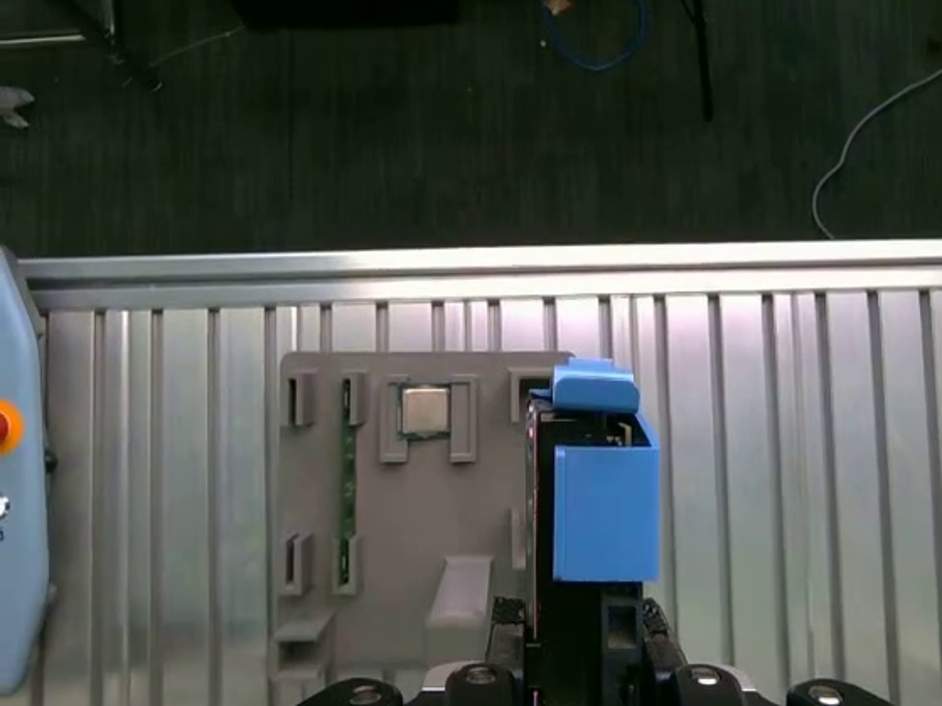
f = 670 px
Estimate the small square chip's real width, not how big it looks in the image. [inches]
~1.2 inches.
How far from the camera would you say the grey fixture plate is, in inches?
~18.0 inches.
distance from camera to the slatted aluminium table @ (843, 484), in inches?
~18.8 inches.
